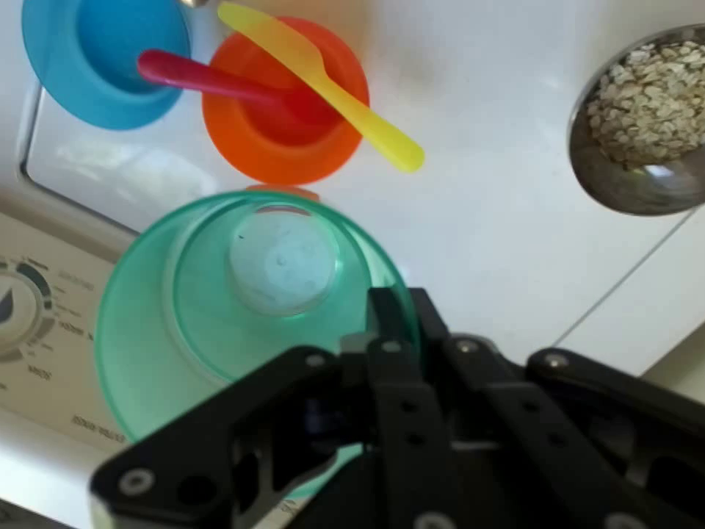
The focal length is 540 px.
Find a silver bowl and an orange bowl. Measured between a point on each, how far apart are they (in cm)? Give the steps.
Silver bowl: pixel (653, 189), depth ≈ 37.4 cm
Orange bowl: pixel (284, 151), depth ≈ 42.7 cm
Difference across the image ≈ 26.0 cm
Depth difference = 42.7 - 37.4 = 5.3 cm
Straight-line distance = √(difference across the image² + depth difference²) = √(26.0² + 5.3²) = 26.5 cm
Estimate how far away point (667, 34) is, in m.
0.322
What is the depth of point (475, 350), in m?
0.125
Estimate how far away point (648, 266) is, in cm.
45.1
